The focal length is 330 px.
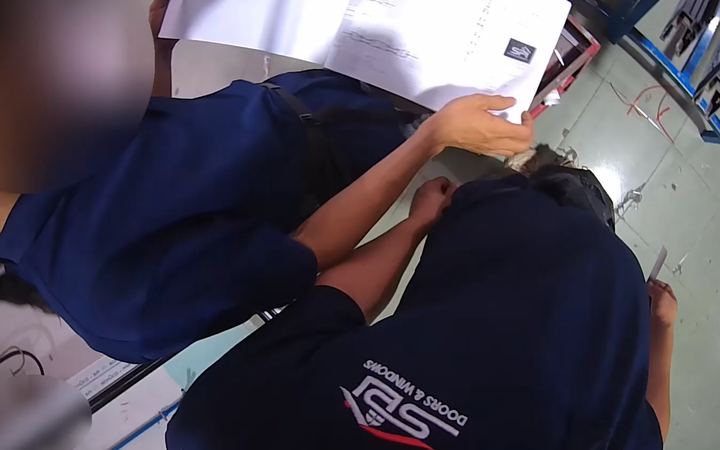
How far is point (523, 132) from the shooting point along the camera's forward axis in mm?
388

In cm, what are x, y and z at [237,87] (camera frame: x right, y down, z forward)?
(-20.0, -21.9, 47.1)

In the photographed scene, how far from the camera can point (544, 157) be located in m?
1.138

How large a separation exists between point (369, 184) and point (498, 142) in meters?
0.183

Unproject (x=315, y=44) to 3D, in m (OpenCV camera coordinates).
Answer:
(-0.093, -0.351, 0.568)

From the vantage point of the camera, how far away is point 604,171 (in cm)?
104.2

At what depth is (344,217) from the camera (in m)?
0.414

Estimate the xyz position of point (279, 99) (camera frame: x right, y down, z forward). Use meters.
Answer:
(-0.122, -0.186, 0.453)

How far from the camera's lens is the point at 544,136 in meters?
1.123

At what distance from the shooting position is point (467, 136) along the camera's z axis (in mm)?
403

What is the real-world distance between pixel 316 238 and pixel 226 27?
1.186 ft

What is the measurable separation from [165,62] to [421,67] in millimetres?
454

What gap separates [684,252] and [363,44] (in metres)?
1.565

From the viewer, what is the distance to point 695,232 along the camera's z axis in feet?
2.870

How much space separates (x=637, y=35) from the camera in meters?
0.693

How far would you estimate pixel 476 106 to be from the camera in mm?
390
